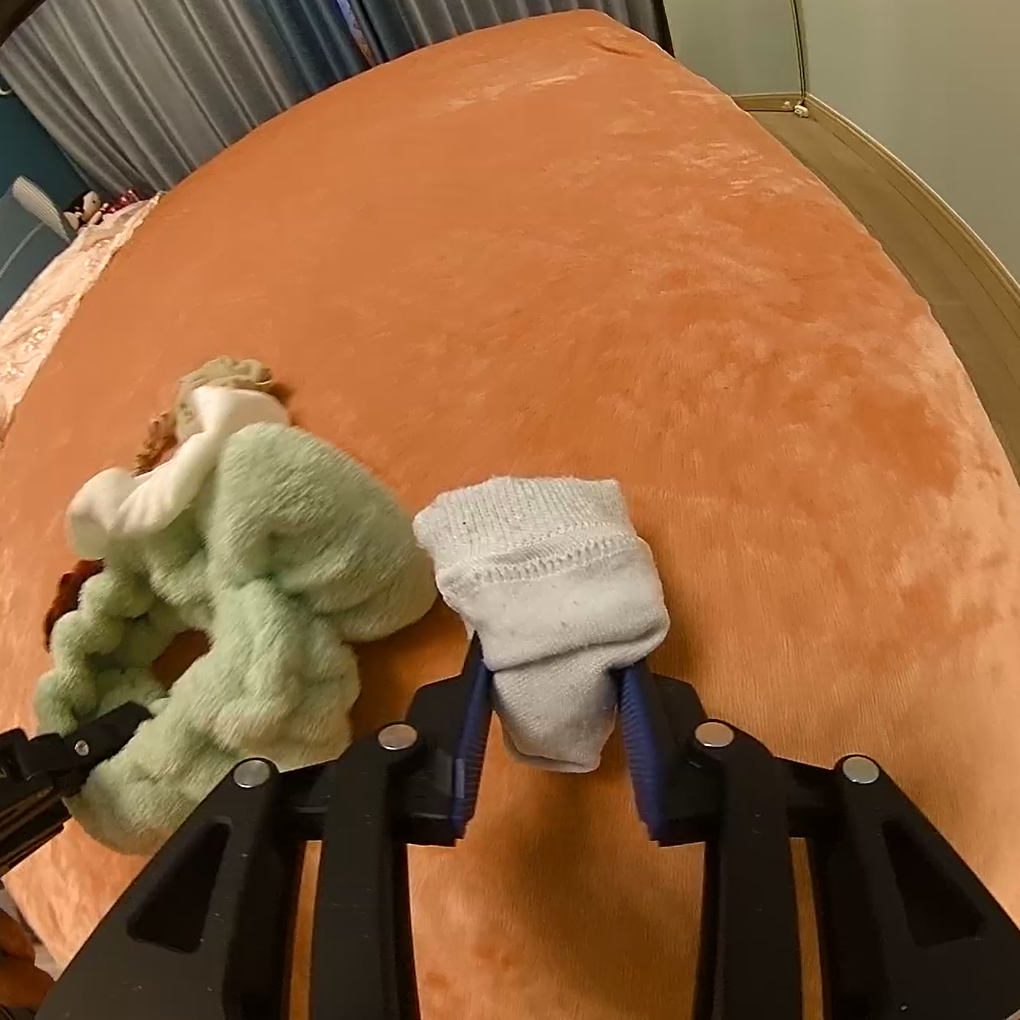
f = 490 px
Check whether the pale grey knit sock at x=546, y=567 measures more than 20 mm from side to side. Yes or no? Yes
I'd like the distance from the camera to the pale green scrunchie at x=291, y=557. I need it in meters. 0.113 m
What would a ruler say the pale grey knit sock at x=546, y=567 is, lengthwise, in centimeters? 6.2 cm
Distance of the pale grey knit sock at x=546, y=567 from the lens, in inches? 4.0 in
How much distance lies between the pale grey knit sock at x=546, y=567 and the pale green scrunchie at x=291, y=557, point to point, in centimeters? 6.7 cm
